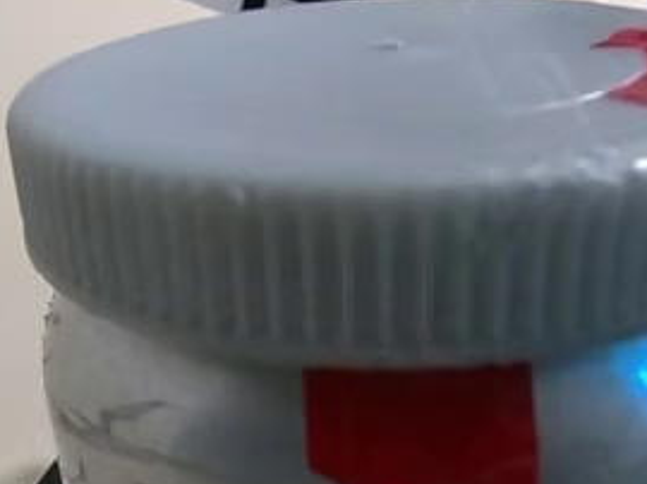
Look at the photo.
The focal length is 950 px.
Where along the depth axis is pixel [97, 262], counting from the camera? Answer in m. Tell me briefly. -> 0.062 m, roughly.
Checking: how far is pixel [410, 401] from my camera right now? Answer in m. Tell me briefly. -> The camera is 0.061 m from pixel [410, 401].
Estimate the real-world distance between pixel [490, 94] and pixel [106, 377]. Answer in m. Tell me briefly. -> Around 0.034 m, point to point.
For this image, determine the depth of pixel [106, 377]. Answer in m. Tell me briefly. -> Close to 0.067 m.
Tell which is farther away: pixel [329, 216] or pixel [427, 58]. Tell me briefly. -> Looks like pixel [427, 58].
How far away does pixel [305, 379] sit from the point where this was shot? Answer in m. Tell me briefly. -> 0.061 m from the camera.
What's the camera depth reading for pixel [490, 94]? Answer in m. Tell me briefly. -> Maybe 0.071 m.
